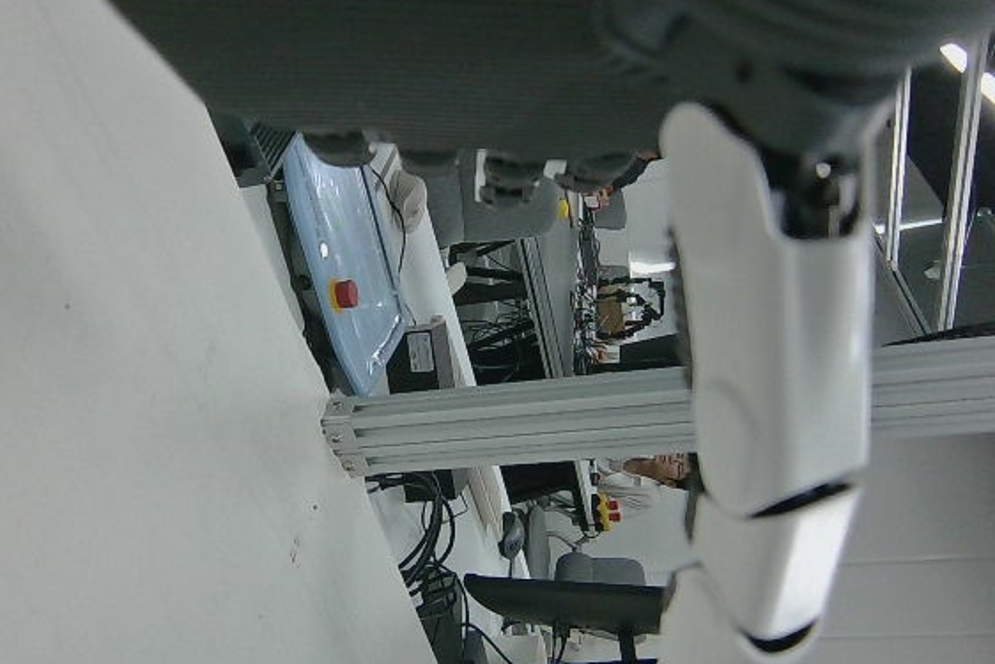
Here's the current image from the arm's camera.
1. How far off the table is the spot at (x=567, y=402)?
19.3 cm.
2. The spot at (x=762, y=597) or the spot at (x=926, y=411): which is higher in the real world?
The spot at (x=926, y=411).
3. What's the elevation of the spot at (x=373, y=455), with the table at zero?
2.9 cm.
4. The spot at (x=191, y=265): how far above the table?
0.0 cm.
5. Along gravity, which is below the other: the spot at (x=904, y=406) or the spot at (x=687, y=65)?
The spot at (x=687, y=65).
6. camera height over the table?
27.7 cm.
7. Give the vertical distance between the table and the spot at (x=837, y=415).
29.4 cm.
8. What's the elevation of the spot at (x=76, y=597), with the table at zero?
0.0 cm.
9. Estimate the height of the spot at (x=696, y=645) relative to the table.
27.4 cm.
